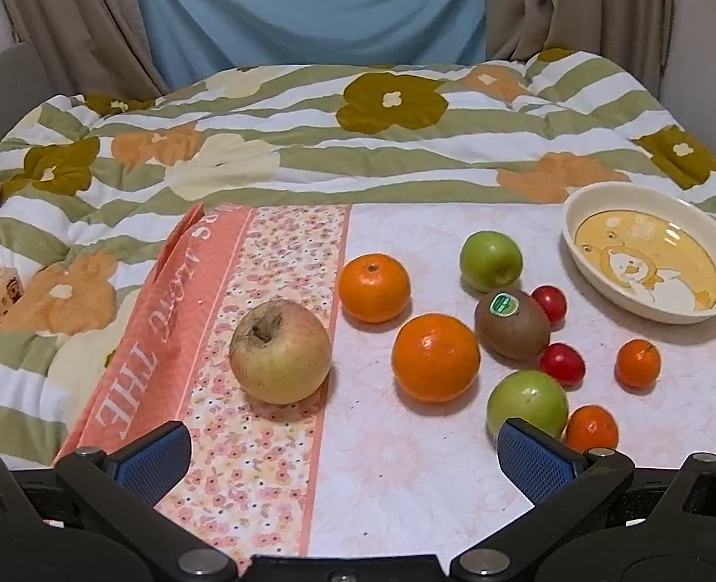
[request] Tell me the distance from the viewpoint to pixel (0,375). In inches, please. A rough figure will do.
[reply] 23in
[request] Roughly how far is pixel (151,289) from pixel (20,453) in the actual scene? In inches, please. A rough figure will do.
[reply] 17in
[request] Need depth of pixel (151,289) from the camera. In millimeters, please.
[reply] 387mm
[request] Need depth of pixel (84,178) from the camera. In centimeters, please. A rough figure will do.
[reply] 95cm
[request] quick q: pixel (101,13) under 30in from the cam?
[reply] nope
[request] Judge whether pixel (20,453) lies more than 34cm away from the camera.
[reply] yep
